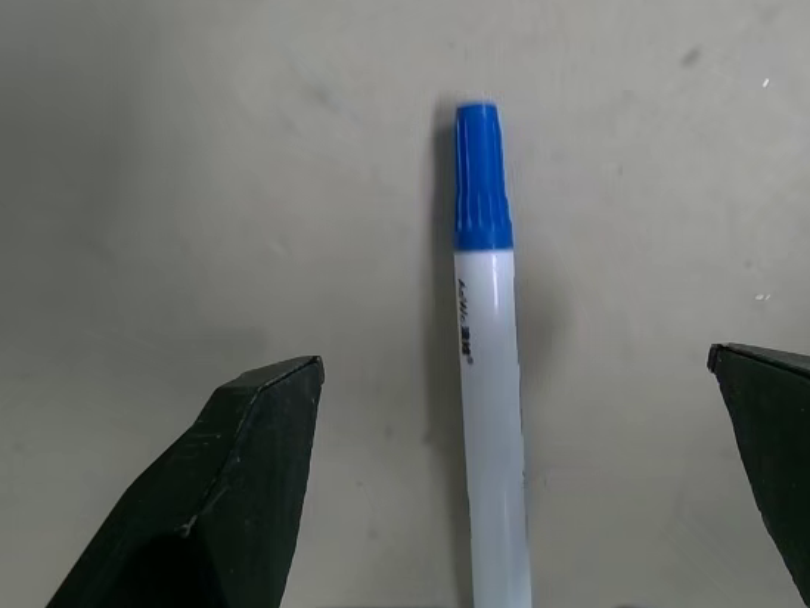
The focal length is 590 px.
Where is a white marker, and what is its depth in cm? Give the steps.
Pixel: (481, 210)
Endpoints: (462, 380), (518, 378)
Apparent size = sqrt((518 - 462)**2 + (380 - 378)**2) = 56 px
Real size ~ 1.3 cm
Distance from the camera = focal length * real size / apparent size = 590 * 1.3 / 56 = 13.7 cm
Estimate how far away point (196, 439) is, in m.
0.068
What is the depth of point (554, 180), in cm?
14.2
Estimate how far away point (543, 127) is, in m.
0.139
